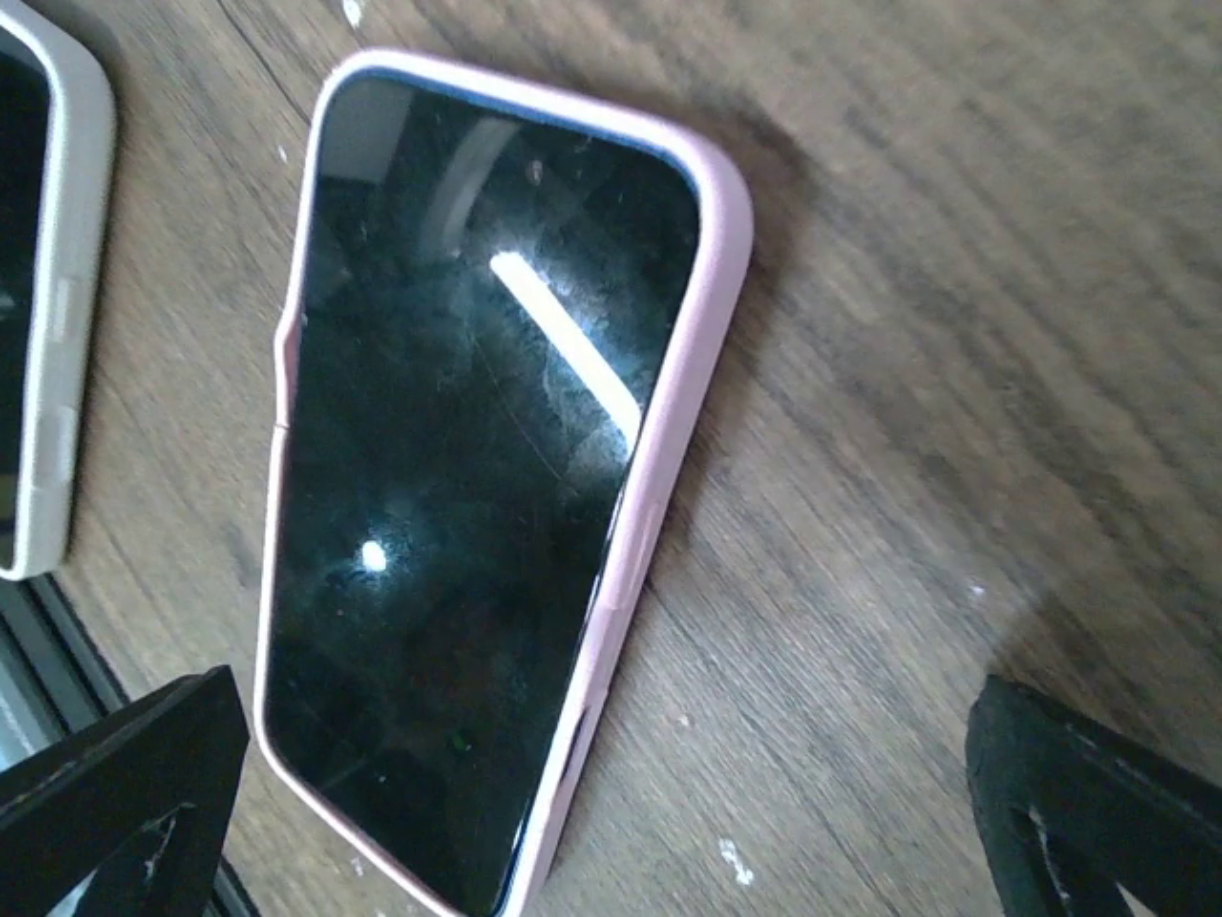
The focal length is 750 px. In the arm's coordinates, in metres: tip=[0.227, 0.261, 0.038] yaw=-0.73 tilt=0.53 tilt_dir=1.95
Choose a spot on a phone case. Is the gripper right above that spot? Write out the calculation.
Phone case: pixel (722, 249)
Where the gripper would land: (700, 641)
Offset right in the picture ≈ 0.006 m
Offset up in the picture ≈ 0.059 m
Picture right, in the arm's axes = (cos(yaw), sin(yaw)) = (cos(-0.73), sin(-0.73)) = (0.745, -0.667)
Picture up, in the arm's axes = (-sin(yaw), cos(yaw)) = (0.667, 0.745)
Move = offset right × picture right + offset up × picture up = 0.006 × (0.745, -0.667) + 0.059 × (0.667, 0.745) = (0.044, 0.040) m
Target = tip + move = (0.227, 0.261) + (0.044, 0.040) = (0.271, 0.301) m
Length of the move = √(0.044² + 0.040²) = 0.059 m
Lined up (within 0.02 m)? 0.059 ≥ 0.02, so no
